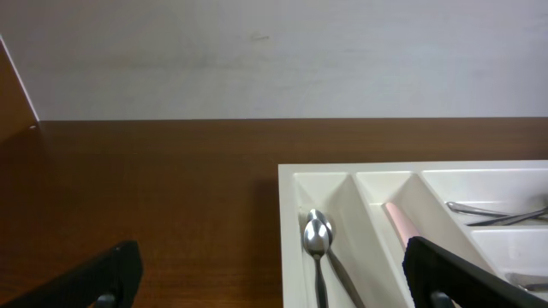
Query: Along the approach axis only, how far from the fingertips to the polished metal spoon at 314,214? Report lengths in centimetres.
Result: 18.0 cm more.
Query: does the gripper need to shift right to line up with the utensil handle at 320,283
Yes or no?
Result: yes
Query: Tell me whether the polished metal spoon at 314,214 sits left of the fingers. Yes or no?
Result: no
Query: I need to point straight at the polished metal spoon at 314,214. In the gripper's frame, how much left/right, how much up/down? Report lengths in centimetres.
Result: The gripper should go 4.5 cm right and 12.5 cm down.
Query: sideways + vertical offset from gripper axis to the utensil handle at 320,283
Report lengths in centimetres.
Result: In gripper coordinates, pointing the fingers straight at the utensil handle at 320,283 calls for a shift of 4.4 cm right and 15.5 cm down.
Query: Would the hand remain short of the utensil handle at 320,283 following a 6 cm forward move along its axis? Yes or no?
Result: yes
